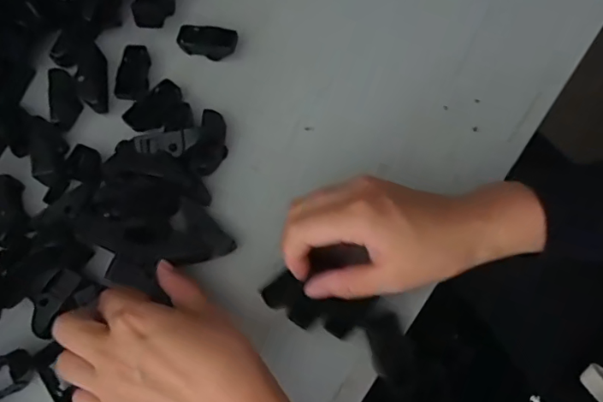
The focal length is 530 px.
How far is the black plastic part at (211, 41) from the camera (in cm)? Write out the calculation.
Opposite edges: (176, 36), (237, 47)
True size ≈ 4.6 cm
Apparent size = √((237 − 176)² + (47 − 36)²) = 62 px
Distance = focal length × true size ÷ apparent size = 530 × 4.6 ÷ 62 = 39.3 cm
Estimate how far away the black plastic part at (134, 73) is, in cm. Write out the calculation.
Opposite edges: (136, 45), (130, 101)
True size ≈ 4.2 cm
Apparent size = √((136 − 130)² + (101 − 45)²) = 56 px
Distance = focal length × true size ÷ apparent size = 530 × 4.2 ÷ 56 = 39.8 cm
